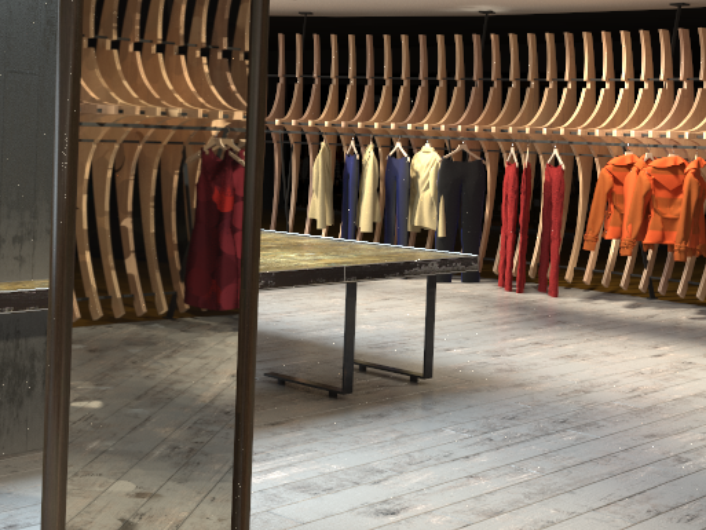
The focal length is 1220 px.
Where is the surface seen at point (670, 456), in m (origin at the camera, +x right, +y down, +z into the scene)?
(1.46, 0.87, 5.84)

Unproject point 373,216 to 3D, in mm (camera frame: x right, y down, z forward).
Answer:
(208, -497, 12550)

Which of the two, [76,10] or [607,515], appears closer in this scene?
[76,10]

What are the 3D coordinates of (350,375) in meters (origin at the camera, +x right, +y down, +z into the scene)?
(-0.02, 0.59, 6.64)

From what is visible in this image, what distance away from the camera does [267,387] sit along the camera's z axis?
6864 millimetres

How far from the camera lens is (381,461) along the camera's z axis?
545 cm

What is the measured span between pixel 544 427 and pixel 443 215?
594cm

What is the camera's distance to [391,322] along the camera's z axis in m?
9.44

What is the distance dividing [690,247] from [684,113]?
5.29 feet

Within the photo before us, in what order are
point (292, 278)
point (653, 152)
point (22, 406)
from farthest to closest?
point (653, 152), point (292, 278), point (22, 406)

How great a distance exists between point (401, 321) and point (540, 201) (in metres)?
10.1

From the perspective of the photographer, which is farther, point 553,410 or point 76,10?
point 553,410

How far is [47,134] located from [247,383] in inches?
102

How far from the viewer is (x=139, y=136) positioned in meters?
2.50

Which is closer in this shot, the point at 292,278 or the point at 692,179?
the point at 292,278

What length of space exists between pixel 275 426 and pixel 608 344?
3.67 meters

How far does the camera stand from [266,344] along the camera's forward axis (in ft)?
26.9

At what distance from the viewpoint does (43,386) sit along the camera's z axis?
5.32 metres

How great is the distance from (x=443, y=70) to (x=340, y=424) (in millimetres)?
7453

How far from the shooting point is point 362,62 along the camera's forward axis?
20.7m

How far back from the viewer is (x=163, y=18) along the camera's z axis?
2.53 metres

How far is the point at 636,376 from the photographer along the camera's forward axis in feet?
25.5

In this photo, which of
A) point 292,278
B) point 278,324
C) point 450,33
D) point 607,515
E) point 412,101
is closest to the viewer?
point 607,515
